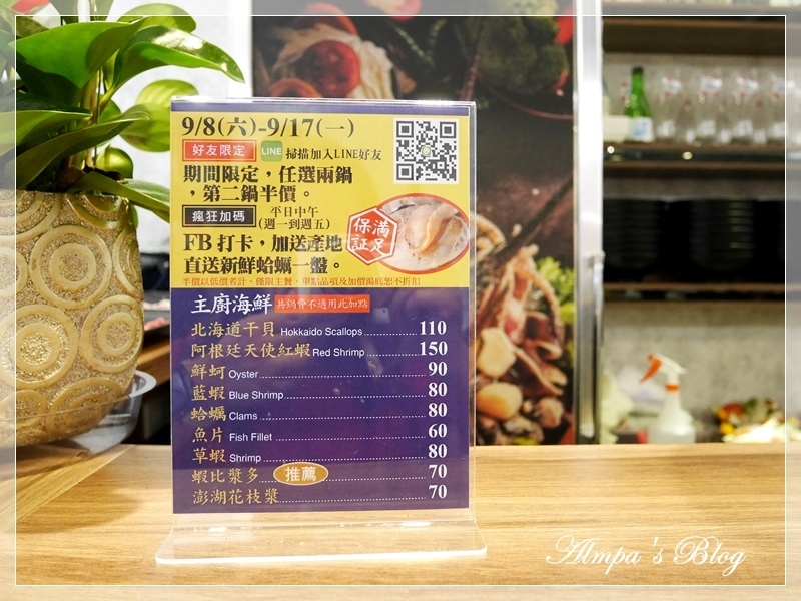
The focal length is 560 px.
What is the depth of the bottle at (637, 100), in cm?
151.5
